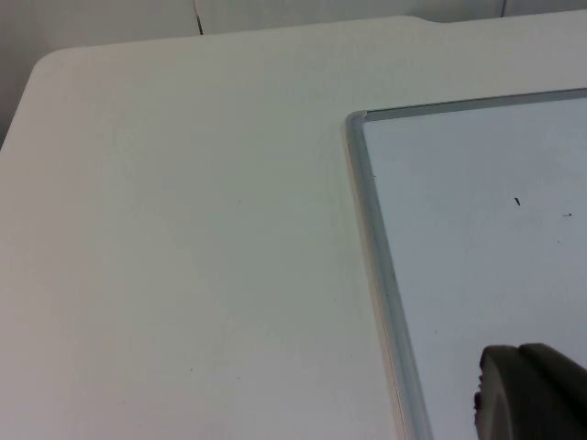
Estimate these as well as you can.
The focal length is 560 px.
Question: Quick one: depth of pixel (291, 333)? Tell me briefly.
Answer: The depth is 16.9 in.

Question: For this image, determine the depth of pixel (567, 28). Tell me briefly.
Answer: Its depth is about 27.2 in.

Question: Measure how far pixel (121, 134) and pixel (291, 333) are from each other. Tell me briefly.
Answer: Roughly 12.1 in.

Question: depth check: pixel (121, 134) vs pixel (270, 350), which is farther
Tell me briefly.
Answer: Pixel (121, 134) is farther.

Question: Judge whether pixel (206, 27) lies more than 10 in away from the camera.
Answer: Yep

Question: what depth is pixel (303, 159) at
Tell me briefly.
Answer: About 22.0 in from the camera.

